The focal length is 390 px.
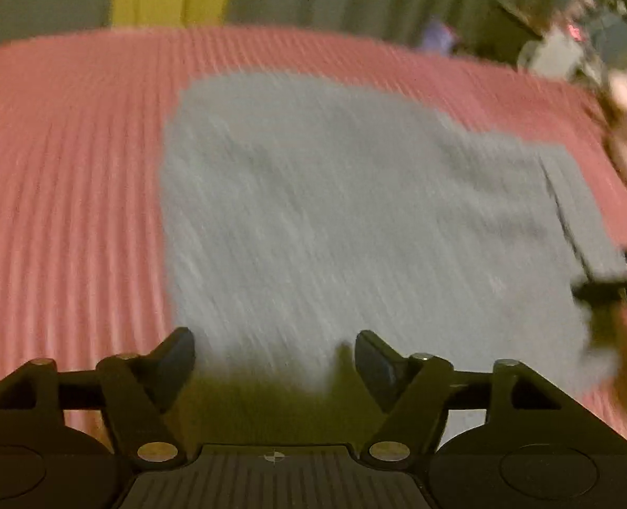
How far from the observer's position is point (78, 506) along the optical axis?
0.042m

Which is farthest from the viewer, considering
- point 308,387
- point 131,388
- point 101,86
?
point 101,86

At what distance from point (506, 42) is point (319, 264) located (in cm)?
147.6

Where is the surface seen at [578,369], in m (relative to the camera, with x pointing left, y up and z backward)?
(-0.193, -0.083, -0.227)

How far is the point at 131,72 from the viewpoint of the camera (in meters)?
0.319

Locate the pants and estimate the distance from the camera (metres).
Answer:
(356, 222), 0.224 metres

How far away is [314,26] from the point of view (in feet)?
3.580

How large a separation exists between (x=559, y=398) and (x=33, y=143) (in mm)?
332

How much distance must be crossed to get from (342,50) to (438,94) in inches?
5.27

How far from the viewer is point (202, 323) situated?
0.171 meters

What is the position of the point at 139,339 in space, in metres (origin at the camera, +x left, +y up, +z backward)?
(0.082, -0.041, -0.171)

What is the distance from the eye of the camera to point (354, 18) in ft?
3.663

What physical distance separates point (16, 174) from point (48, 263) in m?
0.090

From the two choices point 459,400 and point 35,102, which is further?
point 35,102

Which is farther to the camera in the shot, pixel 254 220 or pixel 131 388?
pixel 254 220

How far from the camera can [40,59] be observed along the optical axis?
1.006ft

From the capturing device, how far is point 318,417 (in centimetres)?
15.9

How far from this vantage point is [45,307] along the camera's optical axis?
0.165 m
